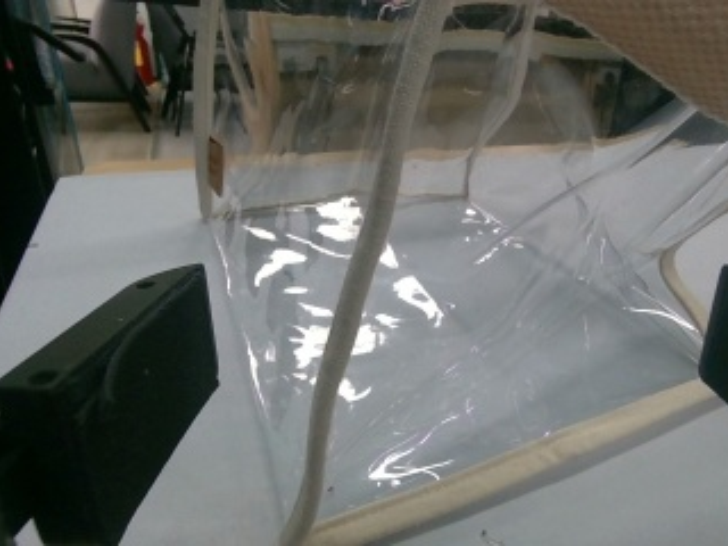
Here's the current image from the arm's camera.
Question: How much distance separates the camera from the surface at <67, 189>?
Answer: 0.391 m.

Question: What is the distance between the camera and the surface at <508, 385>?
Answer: 0.214 m.

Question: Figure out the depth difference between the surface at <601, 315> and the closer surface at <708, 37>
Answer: 0.175 m.

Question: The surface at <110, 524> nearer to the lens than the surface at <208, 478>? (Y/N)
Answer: Y.

